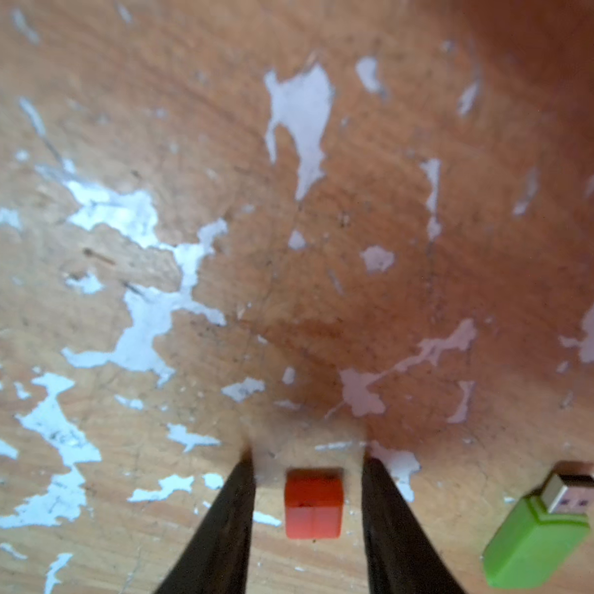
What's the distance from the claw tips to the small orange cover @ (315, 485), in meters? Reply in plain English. The small orange cover @ (315, 485) lies roughly 0.004 meters from the fingertips.
